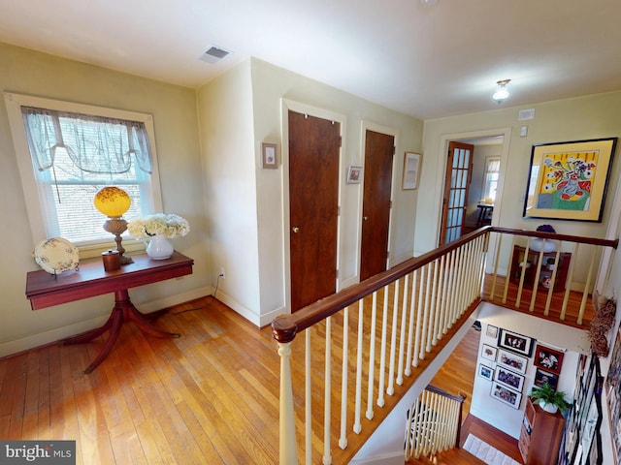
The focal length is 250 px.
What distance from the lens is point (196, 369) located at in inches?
73.9

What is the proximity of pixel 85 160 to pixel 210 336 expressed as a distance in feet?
5.97

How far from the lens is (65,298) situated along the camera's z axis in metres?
1.70

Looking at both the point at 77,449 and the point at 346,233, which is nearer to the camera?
the point at 77,449

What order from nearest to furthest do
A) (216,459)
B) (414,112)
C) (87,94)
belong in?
(216,459), (87,94), (414,112)

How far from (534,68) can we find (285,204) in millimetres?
2379

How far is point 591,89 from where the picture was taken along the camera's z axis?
102 inches

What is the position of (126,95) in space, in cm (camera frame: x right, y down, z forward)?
(-163, -122, 225)

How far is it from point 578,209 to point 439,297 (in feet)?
7.79

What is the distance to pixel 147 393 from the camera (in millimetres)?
1666

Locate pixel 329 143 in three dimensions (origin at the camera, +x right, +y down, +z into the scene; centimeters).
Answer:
(19, -91, 259)

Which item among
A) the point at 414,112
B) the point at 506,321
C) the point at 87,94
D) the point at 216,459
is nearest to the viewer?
the point at 216,459

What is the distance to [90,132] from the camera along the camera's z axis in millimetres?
2115

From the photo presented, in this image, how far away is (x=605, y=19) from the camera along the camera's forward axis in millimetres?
1473

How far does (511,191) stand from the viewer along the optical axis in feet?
10.8

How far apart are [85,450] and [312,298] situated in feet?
6.27

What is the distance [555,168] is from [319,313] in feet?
11.9

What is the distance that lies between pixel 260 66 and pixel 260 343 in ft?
7.45

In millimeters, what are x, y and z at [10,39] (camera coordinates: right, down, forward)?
(-2030, -1309, 1716)

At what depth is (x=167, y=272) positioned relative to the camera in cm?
210

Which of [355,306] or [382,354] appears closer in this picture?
[382,354]

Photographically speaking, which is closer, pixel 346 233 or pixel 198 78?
pixel 198 78

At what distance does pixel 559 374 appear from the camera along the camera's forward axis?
3264 mm
